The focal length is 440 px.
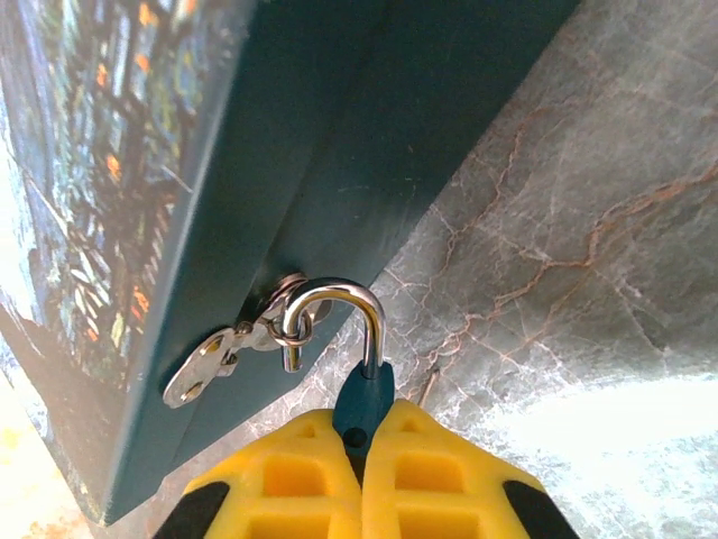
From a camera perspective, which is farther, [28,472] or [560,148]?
[28,472]

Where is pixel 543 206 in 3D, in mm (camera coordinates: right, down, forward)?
(39, -13, 95)

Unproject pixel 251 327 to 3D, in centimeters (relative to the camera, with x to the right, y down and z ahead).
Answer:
(-2.0, 1.1, 7.7)

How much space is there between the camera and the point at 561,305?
9.9cm

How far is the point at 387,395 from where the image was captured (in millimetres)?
90

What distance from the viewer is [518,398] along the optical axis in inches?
4.43

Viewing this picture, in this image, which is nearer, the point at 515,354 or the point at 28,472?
the point at 515,354

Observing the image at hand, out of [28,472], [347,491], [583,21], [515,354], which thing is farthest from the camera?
[28,472]

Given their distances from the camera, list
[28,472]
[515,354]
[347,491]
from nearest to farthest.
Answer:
[347,491], [515,354], [28,472]

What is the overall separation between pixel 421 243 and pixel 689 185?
59 mm

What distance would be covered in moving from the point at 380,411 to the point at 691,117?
0.253ft

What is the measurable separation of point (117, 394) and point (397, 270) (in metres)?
0.075

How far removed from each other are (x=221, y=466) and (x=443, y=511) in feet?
0.111

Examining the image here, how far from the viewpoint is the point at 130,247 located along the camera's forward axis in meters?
0.057

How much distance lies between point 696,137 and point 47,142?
106mm

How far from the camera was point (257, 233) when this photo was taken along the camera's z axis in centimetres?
5.8

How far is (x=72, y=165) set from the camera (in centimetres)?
6.1

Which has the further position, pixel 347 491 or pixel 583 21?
pixel 583 21

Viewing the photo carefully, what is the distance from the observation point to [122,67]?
4.7 cm

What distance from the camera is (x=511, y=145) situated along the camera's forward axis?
9.6cm

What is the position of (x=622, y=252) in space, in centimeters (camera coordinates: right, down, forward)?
(5.2, -0.3, 8.8)

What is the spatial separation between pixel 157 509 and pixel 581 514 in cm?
32.8

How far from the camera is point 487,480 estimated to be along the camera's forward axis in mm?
63
